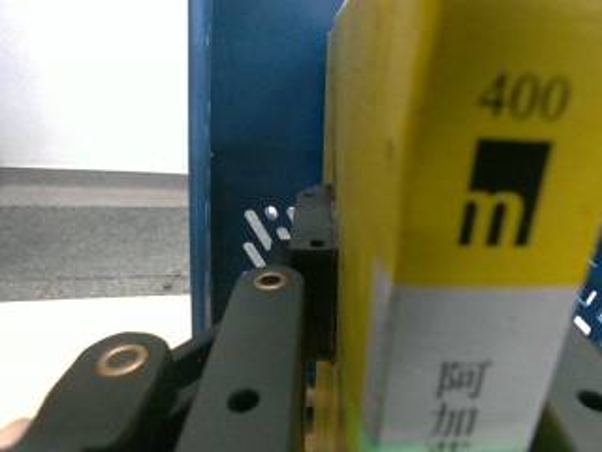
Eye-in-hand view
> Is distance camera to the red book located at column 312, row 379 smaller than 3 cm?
No red book in this image.
> Estimate depth: the gripped book located at column 467, row 234. (in cm)
About 4.0 cm.
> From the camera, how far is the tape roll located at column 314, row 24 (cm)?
No tape roll visible.
